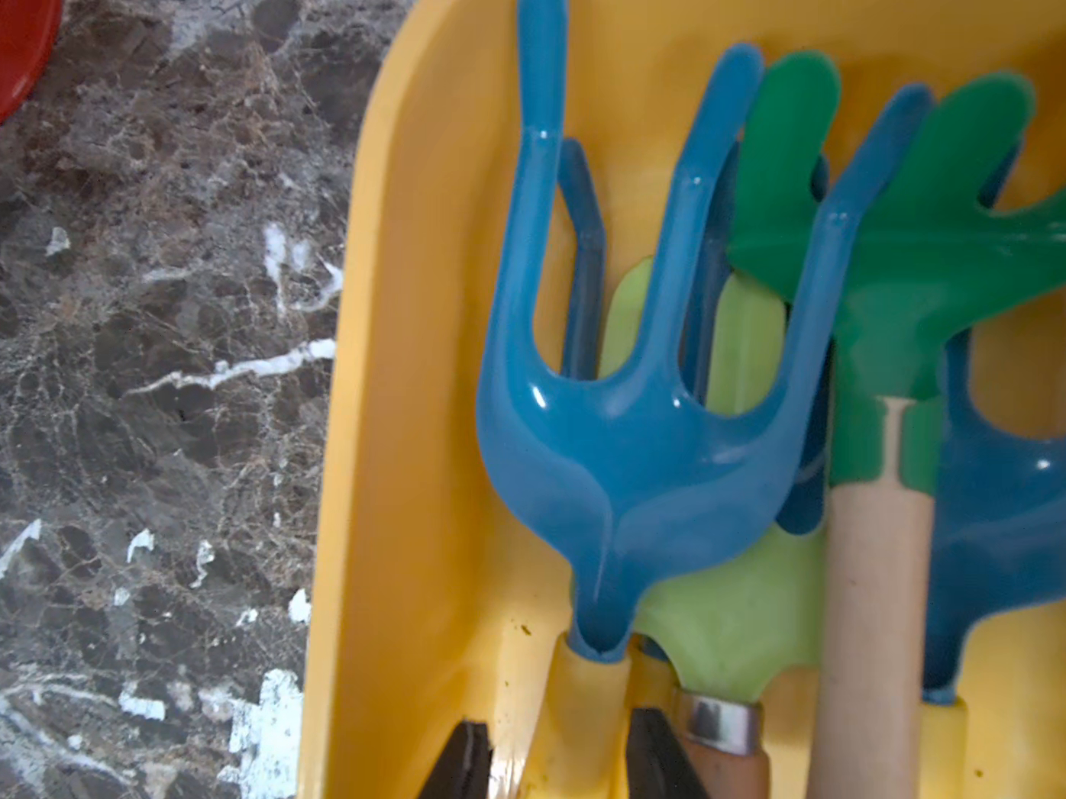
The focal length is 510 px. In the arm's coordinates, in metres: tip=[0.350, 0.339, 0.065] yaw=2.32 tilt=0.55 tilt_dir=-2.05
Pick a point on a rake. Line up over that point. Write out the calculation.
Rake: pixel (627, 459)
Where the gripper would land: (556, 725)
Gap right in the picture ≈ 0.014 m
Gap up in the picture ≈ 0.051 m
Picture right, in the arm's axes = (cos(yaw), sin(yaw)) = (cos(2.32), sin(2.32)) = (-0.681, 0.732)
Picture up, in the arm's axes = (-sin(yaw), cos(yaw)) = (-0.732, -0.681)
Move = gap right × picture right + gap up × picture up = 0.014 × (-0.681, 0.732) + 0.051 × (-0.732, -0.681) = (-0.047, -0.024) m
Goal = tip + move = (0.350, 0.339) + (-0.047, -0.024) = (0.303, 0.315) m
Distance to move = √((-0.047)² + (-0.024)²) = 0.053 m
Lined up to begin with (within 0.02 m)? 0.053 ≥ 0.02, so no
